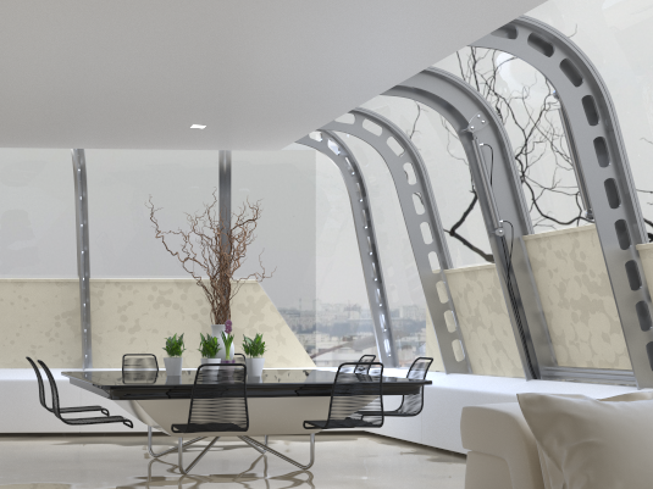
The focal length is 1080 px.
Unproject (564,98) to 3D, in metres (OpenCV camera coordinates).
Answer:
(1.63, -1.00, 7.54)

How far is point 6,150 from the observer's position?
1143 cm

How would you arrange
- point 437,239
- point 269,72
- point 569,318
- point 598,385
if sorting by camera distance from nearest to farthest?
point 269,72
point 598,385
point 569,318
point 437,239

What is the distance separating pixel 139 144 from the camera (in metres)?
10.3

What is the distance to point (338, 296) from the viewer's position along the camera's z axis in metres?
12.2

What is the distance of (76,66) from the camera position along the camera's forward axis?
7.30m

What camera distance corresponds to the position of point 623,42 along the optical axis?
714 cm

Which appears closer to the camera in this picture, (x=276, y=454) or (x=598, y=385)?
(x=598, y=385)

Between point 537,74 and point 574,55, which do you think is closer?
point 574,55

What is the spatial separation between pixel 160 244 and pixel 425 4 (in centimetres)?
652

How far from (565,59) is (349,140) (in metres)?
4.00

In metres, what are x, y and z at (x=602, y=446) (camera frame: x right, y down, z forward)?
(0.83, 0.61, 3.26)

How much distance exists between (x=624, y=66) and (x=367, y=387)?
287 cm

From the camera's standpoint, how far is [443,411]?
9.91 m

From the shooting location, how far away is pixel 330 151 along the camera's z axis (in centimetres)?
1143

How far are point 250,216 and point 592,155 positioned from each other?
5132mm

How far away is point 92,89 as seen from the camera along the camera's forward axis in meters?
7.97

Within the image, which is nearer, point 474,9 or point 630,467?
point 630,467

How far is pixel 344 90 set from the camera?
8.05m

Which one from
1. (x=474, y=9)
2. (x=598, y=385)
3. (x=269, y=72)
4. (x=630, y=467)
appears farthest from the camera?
(x=598, y=385)

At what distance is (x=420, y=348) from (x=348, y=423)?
13.7 feet

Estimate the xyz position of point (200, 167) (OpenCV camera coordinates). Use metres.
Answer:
(-1.36, -0.82, 11.74)

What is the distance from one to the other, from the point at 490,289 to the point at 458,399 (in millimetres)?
1026
